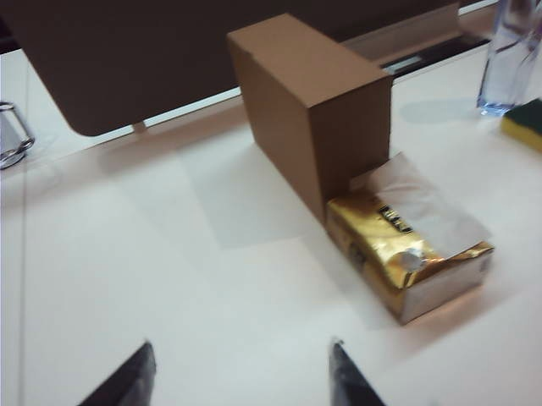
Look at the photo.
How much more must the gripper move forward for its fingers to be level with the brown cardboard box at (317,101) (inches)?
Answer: Moving straight along its axis, the tool tip reaches the level of the brown cardboard box at (317,101) after 11.1 inches.
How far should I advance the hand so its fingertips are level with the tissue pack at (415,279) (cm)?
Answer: The approach depth from the fingertips to the tissue pack at (415,279) is about 19.6 centimeters.
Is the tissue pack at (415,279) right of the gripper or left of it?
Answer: The tissue pack at (415,279) is positioned to the gripper's right.
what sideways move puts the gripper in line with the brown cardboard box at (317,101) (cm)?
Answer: Measured sideways from the fingers, the position of the brown cardboard box at (317,101) is 4.1 centimeters to the right.
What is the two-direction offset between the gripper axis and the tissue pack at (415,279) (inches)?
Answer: The alignment correction needed for the tissue pack at (415,279) in gripper coordinates is 4.9 inches to the right and 5.5 inches down.
